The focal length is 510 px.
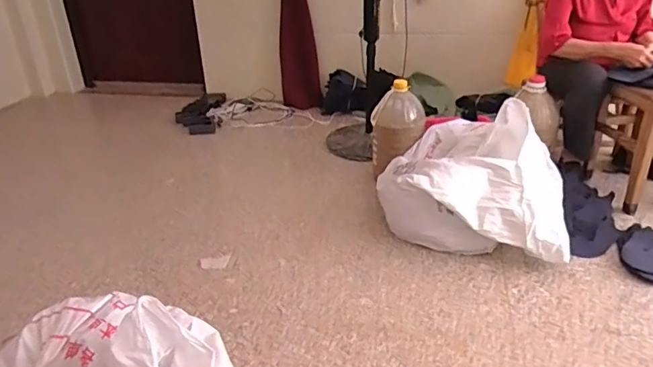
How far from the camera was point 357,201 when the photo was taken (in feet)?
5.839

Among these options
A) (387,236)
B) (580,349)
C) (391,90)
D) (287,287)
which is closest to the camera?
(580,349)

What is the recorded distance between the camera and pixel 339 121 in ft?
7.850

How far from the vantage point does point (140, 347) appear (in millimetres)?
775

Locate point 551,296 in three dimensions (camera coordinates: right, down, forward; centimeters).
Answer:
(60.4, 30.2, 136.5)

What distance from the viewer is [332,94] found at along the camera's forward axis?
2.503 meters

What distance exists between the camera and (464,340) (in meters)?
1.239

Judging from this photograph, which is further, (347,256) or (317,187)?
(317,187)

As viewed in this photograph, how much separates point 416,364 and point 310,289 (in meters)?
0.366

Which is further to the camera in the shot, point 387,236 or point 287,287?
point 387,236

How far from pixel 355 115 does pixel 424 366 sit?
4.959 feet

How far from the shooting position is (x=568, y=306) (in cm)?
133.1

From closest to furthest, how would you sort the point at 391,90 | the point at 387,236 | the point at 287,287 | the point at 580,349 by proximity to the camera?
the point at 580,349 < the point at 287,287 < the point at 387,236 < the point at 391,90

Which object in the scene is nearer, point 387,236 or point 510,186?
point 510,186

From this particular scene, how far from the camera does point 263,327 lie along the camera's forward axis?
1.301 meters

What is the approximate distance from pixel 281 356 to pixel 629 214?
4.037ft

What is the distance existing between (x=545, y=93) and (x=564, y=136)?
20.9 centimetres

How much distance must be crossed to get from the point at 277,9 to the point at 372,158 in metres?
0.999

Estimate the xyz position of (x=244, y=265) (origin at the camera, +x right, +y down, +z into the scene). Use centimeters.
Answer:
(-24.4, 24.2, 150.9)

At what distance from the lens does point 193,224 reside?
167.6 cm

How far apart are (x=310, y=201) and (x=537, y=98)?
87.6 centimetres

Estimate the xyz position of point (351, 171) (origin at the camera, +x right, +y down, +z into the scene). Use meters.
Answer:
(0.097, -0.045, 1.957)

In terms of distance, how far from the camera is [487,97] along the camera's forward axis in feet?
7.929
